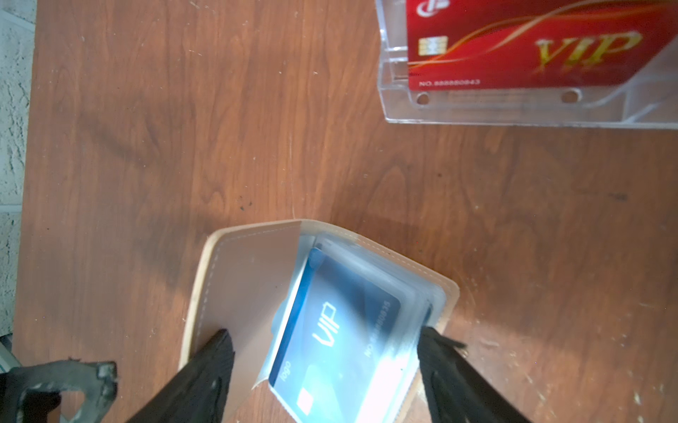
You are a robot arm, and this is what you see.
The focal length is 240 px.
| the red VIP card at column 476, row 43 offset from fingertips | Right 0.059 m, then up 0.101 m, then forward 0.051 m |
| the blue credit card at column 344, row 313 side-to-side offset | Right 0.008 m |
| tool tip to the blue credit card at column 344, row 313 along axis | 0.026 m |
